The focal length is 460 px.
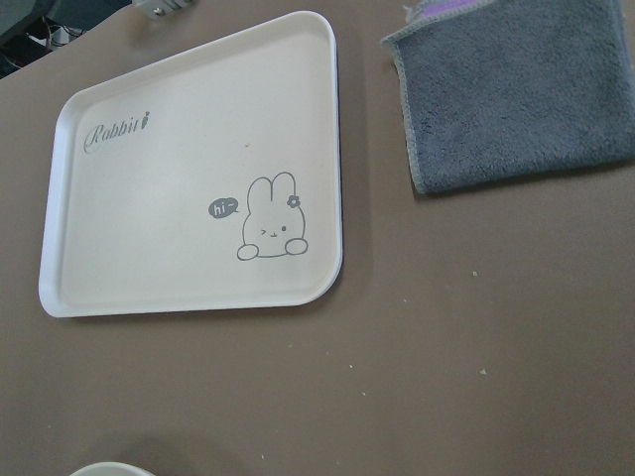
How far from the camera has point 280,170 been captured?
1.129 ft

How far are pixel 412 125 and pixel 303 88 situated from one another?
0.325 feet

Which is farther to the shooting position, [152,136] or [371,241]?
[152,136]

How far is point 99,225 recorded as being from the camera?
1.393 ft

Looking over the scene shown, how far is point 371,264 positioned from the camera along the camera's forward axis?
0.30 m

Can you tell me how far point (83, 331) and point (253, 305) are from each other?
19.0 centimetres

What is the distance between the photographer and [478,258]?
269 mm

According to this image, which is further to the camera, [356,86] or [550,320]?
[356,86]

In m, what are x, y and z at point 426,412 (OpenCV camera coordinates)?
(0.062, 0.102, 0.267)

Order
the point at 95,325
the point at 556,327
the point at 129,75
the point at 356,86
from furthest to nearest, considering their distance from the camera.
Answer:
the point at 129,75 > the point at 95,325 > the point at 356,86 > the point at 556,327

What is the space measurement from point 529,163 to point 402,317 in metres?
0.12

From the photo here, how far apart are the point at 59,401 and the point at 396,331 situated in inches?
12.55

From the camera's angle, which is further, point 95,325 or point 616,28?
point 95,325

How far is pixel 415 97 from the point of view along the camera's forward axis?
0.975 feet

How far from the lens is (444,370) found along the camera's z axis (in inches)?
10.51

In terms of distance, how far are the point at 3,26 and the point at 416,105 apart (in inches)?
20.41

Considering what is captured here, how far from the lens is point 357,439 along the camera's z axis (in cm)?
28.2

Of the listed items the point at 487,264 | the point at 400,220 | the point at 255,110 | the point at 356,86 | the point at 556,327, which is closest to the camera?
the point at 556,327

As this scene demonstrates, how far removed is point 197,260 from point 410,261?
17.1cm

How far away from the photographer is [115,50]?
1.517 feet

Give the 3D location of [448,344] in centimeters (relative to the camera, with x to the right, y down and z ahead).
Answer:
(7.6, 6.3, 26.8)

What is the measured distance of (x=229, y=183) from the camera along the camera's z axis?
36.4 cm

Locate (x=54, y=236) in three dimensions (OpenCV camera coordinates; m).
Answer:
(-0.256, 0.000, 0.444)
